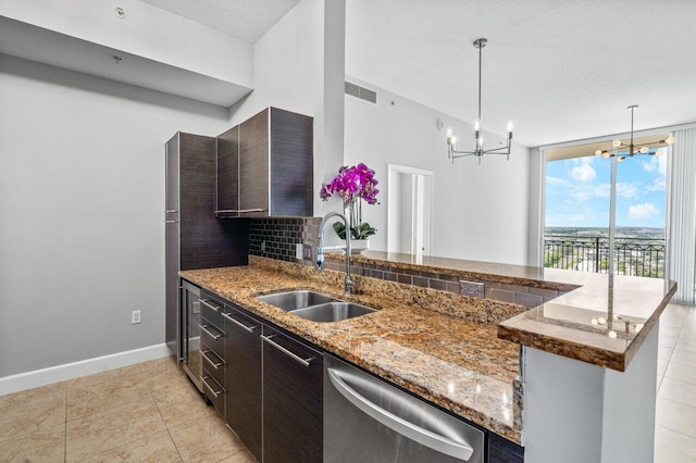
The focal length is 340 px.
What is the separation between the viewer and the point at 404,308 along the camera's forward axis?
1.70 m

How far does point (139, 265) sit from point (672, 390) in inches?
181

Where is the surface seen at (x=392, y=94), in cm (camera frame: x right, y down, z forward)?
(58, -180, 450)

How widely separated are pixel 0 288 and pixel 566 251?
8.66m

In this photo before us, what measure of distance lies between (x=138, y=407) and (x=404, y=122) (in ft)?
13.7

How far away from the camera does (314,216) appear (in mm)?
2516

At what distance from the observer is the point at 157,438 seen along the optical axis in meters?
2.09

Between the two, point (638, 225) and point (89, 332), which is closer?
point (89, 332)

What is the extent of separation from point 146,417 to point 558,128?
23.4ft

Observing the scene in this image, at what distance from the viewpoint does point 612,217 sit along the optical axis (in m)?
6.36

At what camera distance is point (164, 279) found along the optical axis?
3316mm

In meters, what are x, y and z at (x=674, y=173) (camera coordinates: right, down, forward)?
(5.47, -0.97, 5.75)

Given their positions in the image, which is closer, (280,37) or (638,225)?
(280,37)

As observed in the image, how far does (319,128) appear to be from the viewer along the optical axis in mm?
2471

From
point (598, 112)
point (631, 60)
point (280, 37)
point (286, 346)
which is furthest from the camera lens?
point (598, 112)

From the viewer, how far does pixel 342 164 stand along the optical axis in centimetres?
259

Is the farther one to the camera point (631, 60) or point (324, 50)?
point (631, 60)

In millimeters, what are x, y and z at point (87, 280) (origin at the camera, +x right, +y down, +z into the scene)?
(-2212, 420, 2914)

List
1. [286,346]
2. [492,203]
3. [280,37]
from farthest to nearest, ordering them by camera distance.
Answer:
1. [492,203]
2. [280,37]
3. [286,346]

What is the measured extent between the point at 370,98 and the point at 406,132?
0.74 meters

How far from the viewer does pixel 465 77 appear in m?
4.07

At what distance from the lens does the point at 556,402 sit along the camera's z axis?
26.4 inches

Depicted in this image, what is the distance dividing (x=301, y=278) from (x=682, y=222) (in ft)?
21.7
